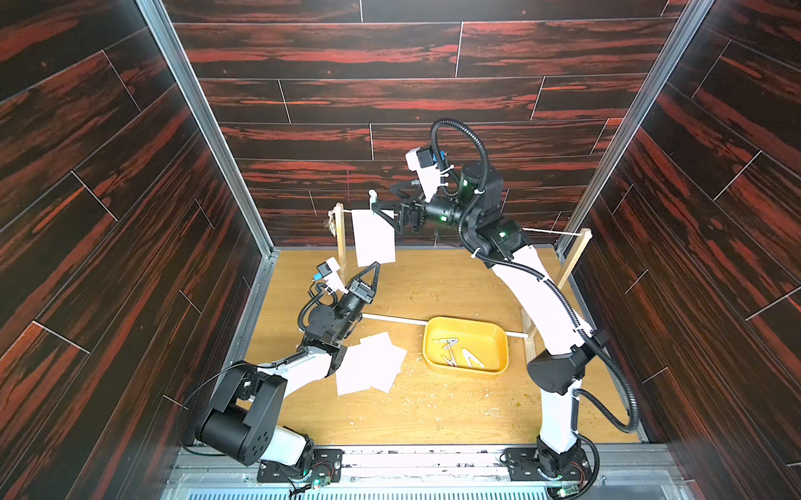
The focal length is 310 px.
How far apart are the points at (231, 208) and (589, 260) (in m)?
1.24
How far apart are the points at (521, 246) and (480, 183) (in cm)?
12.6
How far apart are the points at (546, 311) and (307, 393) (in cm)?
68.0
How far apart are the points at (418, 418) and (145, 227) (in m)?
0.80
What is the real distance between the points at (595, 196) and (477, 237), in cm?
77.3
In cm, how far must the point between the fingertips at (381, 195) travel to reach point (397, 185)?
4.8
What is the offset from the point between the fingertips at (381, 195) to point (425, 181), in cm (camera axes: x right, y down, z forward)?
8.3, -0.6, -7.3
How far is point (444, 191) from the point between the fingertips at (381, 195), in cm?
13.3
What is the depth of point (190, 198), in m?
0.81
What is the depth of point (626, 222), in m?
0.90
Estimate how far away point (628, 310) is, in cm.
89.1
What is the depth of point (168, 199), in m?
0.73
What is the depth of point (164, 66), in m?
0.73
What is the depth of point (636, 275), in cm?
86.1
